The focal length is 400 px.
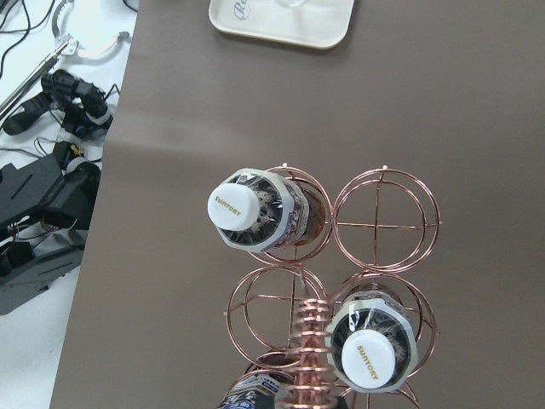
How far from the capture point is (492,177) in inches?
21.41

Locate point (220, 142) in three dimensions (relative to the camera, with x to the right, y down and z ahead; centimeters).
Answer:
(-8.1, -9.8, 60.7)

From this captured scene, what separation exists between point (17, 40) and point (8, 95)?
0.382ft

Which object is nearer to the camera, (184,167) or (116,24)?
(184,167)

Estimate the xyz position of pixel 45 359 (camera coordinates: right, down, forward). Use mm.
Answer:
(-415, 278, 720)

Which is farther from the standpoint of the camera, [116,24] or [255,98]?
[116,24]

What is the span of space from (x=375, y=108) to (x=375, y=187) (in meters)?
0.116

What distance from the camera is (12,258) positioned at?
608 millimetres

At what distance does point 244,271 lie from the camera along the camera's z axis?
584mm

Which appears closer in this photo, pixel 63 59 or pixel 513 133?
pixel 513 133

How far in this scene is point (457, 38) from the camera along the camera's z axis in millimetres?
568

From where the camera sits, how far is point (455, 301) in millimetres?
537

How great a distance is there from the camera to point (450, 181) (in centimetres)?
55.2

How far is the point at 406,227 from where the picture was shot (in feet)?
1.810

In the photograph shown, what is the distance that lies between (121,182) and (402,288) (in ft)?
1.479

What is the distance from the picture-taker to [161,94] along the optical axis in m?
0.629

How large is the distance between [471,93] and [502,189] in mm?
142
